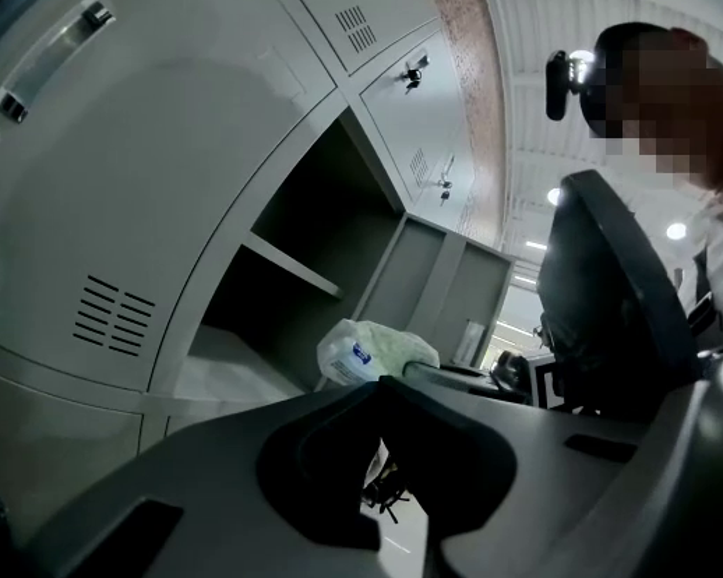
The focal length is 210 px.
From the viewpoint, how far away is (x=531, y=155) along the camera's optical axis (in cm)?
296.8

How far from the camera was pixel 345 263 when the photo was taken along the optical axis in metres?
0.465

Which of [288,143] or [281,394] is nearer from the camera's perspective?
[288,143]

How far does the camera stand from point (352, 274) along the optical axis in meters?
0.445

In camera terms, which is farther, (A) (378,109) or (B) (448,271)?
(B) (448,271)

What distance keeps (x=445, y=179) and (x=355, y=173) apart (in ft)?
1.024

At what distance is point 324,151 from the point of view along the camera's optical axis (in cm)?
35.5

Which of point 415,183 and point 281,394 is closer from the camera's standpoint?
point 281,394

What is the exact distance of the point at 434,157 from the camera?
17.61 inches

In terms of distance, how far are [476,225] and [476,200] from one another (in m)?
0.443

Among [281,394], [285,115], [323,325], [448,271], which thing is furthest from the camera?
[323,325]

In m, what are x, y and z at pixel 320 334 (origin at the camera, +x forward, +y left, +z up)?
(0.432, 0.086, -0.094)

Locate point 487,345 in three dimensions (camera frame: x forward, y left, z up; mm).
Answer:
(353, -237, -110)

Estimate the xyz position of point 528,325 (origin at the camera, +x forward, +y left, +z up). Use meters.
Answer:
(3.770, -3.605, -0.848)

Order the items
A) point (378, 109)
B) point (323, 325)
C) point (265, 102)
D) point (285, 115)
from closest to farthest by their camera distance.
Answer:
point (265, 102) → point (285, 115) → point (378, 109) → point (323, 325)

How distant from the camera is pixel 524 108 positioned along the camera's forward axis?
215.1 cm

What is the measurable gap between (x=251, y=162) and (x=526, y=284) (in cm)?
562.9

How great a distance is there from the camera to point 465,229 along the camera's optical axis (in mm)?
2226

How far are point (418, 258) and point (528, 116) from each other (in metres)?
4.272

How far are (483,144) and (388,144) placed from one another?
260.5 centimetres

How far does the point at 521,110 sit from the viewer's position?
7.332 feet

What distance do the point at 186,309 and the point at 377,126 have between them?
14.15 inches

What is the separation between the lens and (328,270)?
0.484 m
